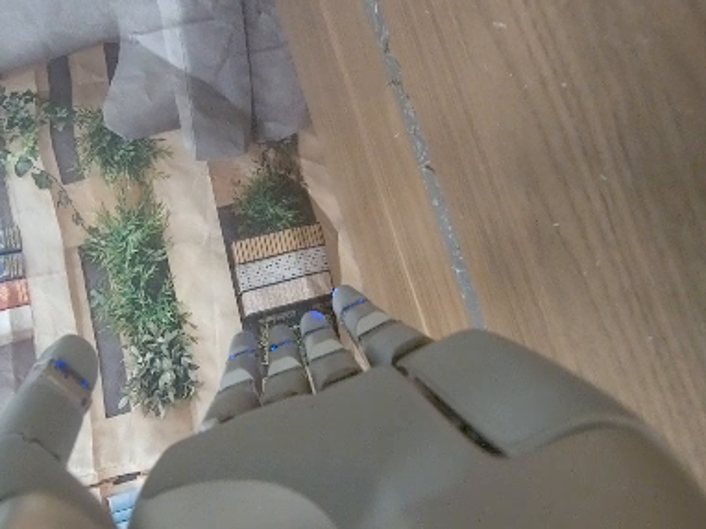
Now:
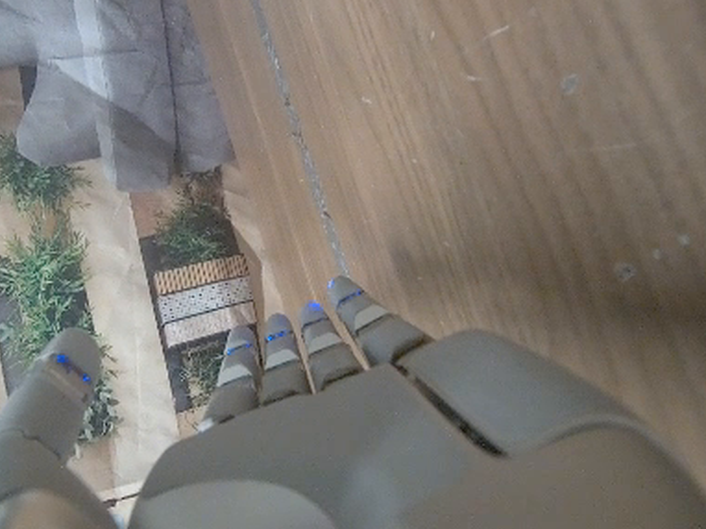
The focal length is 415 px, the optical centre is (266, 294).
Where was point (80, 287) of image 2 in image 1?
[162, 256]
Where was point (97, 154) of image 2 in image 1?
[177, 125]
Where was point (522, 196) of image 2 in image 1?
out of view
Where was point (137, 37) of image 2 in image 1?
[214, 5]
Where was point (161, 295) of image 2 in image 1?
[239, 263]
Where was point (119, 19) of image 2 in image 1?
out of view
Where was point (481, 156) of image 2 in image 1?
[673, 59]
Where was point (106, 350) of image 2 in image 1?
[187, 317]
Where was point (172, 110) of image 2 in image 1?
[248, 77]
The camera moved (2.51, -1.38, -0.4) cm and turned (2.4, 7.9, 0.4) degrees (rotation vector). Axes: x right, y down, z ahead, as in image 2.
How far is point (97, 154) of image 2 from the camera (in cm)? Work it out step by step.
Same point in image 1: (177, 125)
Lens distortion: small, but non-square pixels can throw off triangulation
Estimated depth ≈ 51.9 cm
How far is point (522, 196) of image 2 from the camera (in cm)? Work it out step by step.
Same point in image 1: out of view, so can't triangulate
Estimated depth ≈ 12.5 cm
